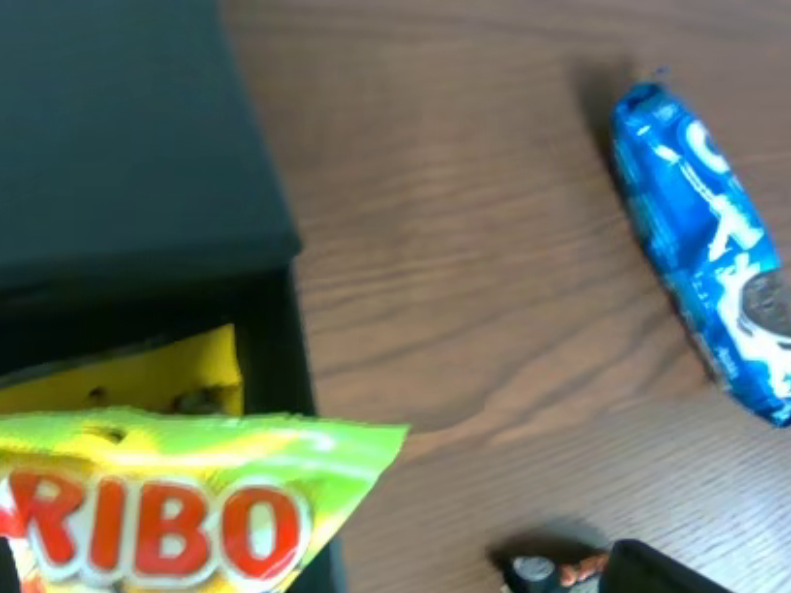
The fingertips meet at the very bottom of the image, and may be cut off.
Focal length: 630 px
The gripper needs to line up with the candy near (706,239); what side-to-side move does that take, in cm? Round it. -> Should be 20 centimetres to the right.
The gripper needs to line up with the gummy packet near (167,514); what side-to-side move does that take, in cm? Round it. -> Should be 3 centimetres to the left.
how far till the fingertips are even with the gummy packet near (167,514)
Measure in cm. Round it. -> Roughly 4 centimetres.
